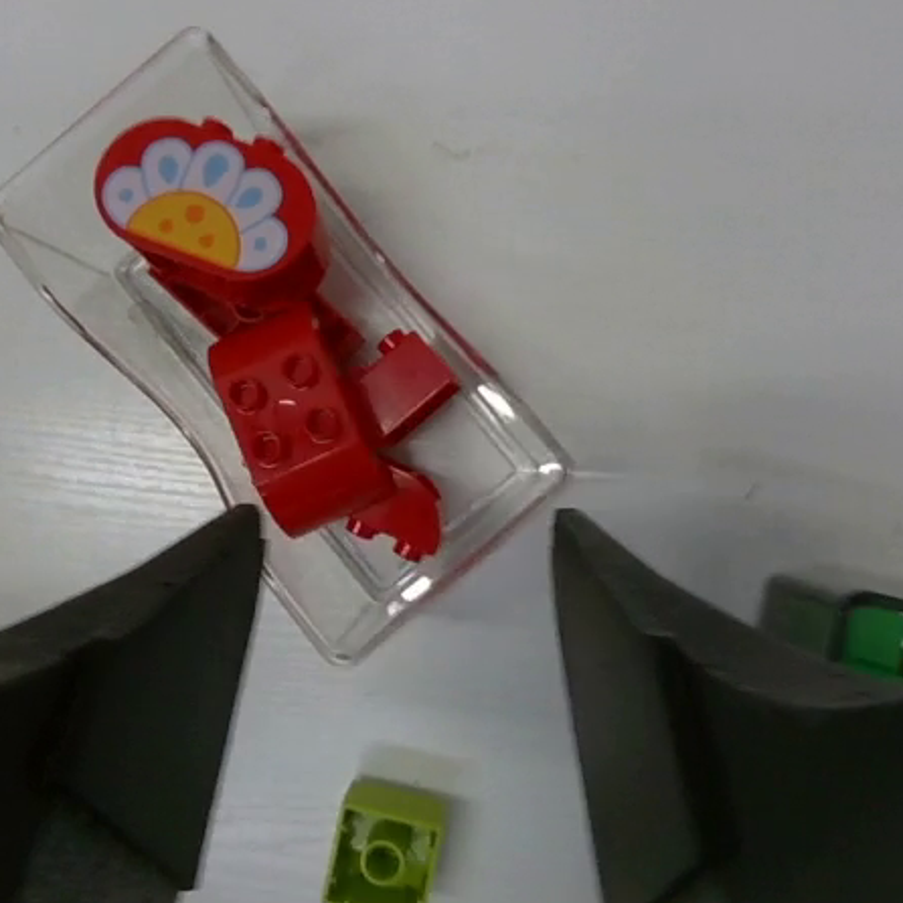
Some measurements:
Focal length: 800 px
[request] how far is the hand from the long green lego seen at (x=387, y=845) at the finger tips
[reply] Approx. 14 cm.
